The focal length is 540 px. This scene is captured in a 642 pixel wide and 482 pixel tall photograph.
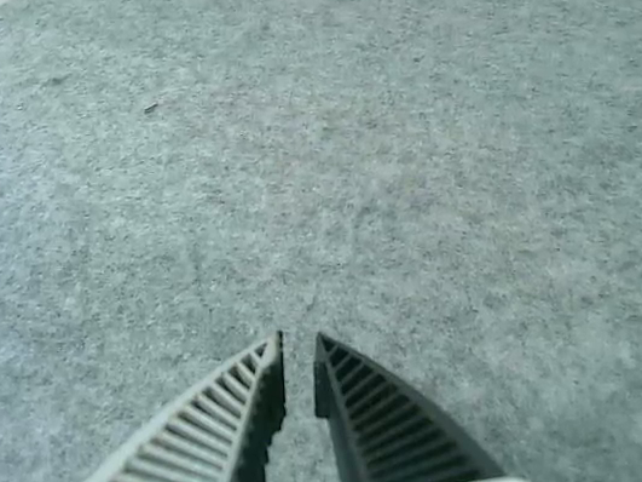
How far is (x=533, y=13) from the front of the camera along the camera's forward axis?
34.6 centimetres

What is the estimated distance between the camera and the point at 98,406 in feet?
0.671

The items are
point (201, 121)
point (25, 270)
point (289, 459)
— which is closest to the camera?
point (289, 459)

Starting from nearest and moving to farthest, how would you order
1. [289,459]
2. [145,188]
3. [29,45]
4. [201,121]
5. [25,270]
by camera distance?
[289,459] < [25,270] < [145,188] < [201,121] < [29,45]

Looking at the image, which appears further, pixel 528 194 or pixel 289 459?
pixel 528 194

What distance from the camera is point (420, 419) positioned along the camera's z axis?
0.098 meters

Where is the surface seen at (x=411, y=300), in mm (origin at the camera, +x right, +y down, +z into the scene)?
(37, 24, 220)

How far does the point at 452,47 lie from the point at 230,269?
197mm

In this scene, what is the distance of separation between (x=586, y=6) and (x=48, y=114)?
335mm

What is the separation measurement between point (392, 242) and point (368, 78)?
123 mm

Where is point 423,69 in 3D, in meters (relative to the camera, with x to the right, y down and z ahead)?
(0.060, -0.100, 0.319)

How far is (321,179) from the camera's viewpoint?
0.269m

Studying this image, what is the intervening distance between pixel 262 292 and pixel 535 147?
15.4cm

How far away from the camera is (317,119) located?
0.299m

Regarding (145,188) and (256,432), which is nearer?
(256,432)

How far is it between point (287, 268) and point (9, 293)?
0.120 metres

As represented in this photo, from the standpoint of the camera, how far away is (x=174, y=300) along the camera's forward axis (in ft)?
0.759

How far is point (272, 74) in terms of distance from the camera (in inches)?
12.93

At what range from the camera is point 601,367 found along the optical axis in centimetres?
19.5

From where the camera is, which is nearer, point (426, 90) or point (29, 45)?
point (426, 90)

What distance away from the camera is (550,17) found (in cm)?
34.2

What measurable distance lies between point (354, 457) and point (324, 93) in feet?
0.823

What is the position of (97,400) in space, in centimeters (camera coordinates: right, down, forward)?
(-8.3, 5.9, 20.6)
